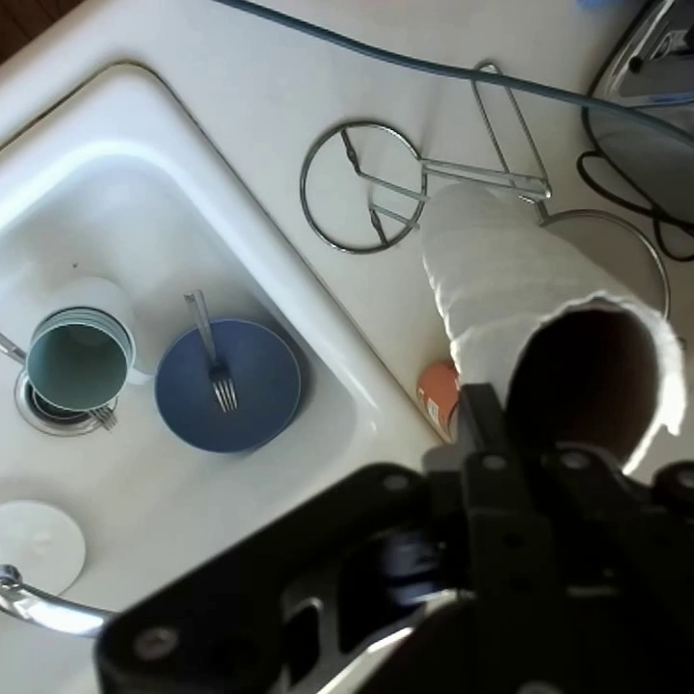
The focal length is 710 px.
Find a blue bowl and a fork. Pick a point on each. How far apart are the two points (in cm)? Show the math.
Blue bowl: pixel (223, 432), depth ≈ 85.9 cm
Fork: pixel (219, 369), depth ≈ 85.1 cm
Offset across the image ≈ 7.6 cm
Depth offset = 85.9 - 85.1 = 0.8 cm
Distance = √(offset across the image² + depth offset²) = √(7.6² + 0.8²) = 7.6 cm
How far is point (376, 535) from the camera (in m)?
0.109
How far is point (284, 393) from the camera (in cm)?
85.8
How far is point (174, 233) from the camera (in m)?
0.806
